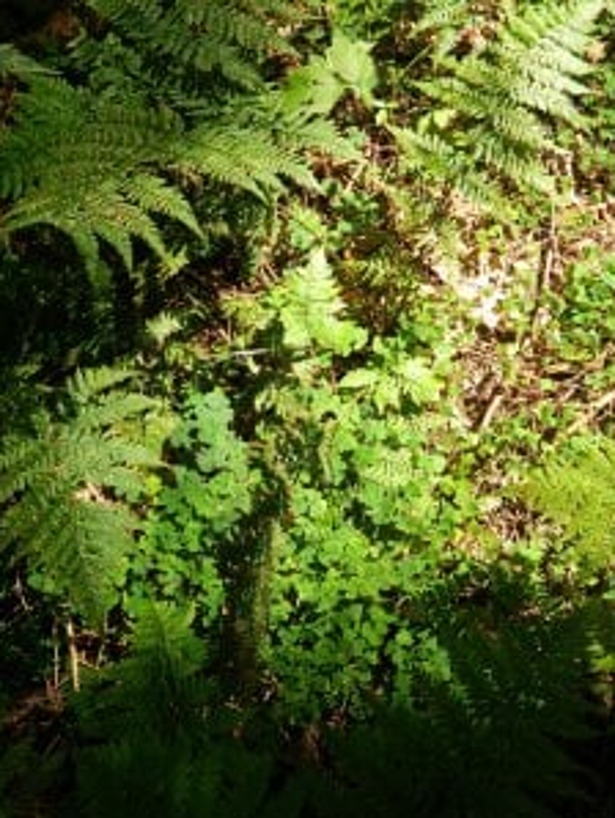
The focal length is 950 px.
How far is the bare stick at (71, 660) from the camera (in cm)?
357.2
